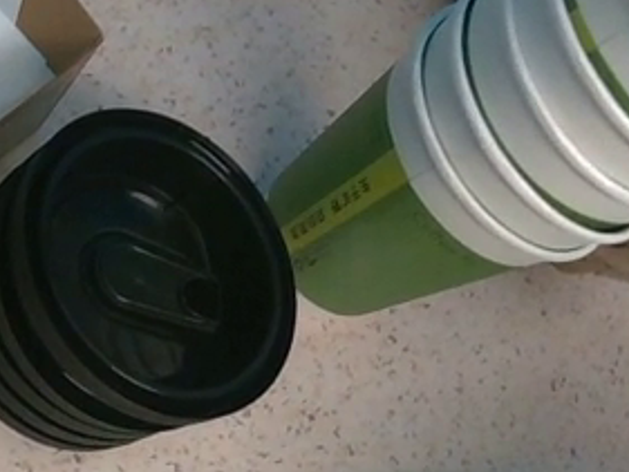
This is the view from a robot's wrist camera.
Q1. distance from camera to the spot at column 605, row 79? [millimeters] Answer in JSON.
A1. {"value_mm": 223}

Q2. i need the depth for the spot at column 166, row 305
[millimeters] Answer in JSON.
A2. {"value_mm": 251}

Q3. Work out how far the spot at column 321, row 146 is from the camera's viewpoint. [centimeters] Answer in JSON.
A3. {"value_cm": 31.3}

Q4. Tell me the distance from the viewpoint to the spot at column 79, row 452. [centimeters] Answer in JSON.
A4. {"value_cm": 27.0}

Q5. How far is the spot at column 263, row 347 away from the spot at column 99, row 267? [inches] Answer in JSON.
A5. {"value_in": 2.1}

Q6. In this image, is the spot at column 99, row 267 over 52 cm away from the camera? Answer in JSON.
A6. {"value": false}

